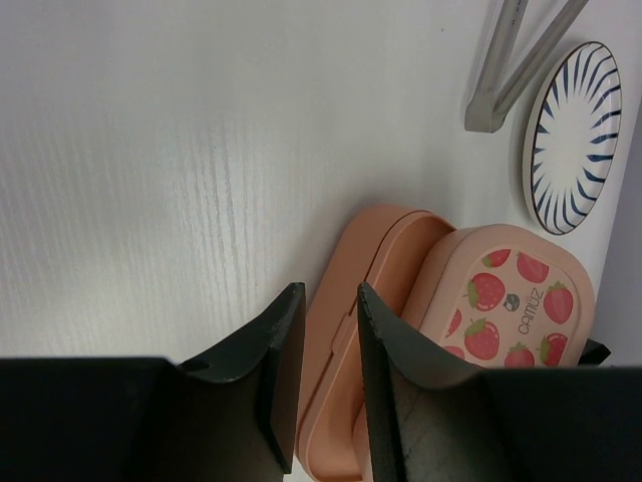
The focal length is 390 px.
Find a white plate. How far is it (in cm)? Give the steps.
Pixel: (574, 125)
Endpoints: (546, 229), (597, 42)
Size in the image = √((597 - 546)² + (229 - 42)²) = 194 px
True size ≈ 19.9 cm
Depth = focal length · true size / size in the image = 390 · 19.9 / 194 = 40.0 cm
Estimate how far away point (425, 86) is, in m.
0.292
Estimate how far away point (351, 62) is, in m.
0.248
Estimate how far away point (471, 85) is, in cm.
32.2
